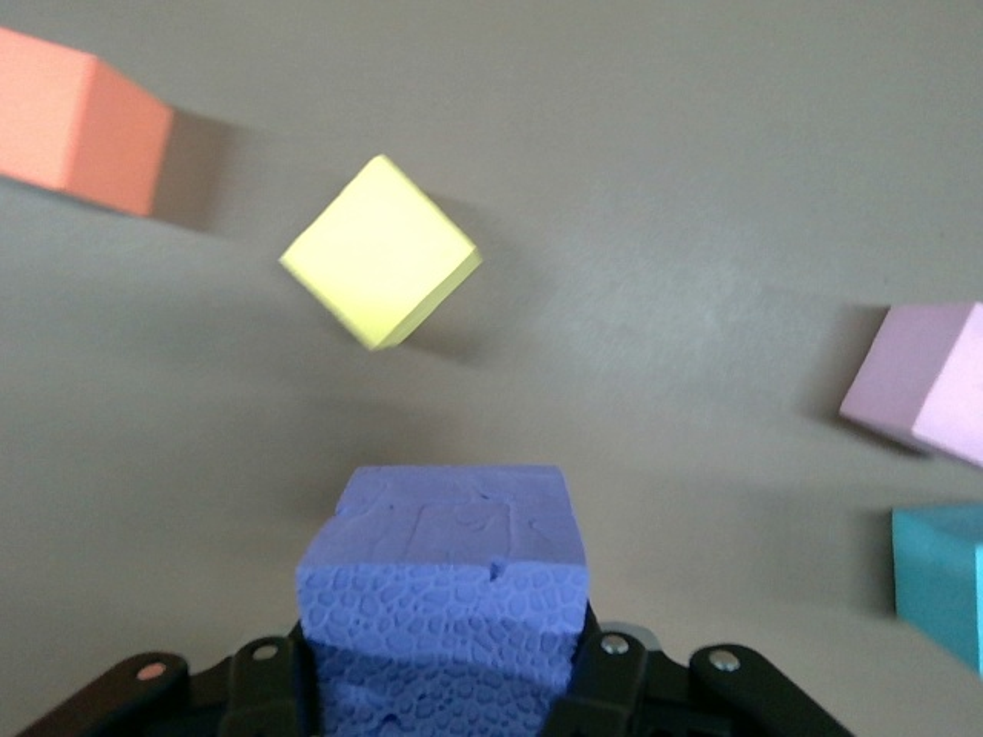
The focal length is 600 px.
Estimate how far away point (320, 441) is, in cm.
32.7
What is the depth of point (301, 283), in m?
0.320
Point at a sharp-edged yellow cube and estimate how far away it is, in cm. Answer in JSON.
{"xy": [380, 257], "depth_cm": 26.0}
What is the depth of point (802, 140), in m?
0.309
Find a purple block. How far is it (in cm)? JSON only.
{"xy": [441, 582], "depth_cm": 11.4}
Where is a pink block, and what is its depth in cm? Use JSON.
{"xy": [916, 392], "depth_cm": 26.9}
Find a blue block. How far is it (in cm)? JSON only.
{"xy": [937, 538], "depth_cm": 28.9}
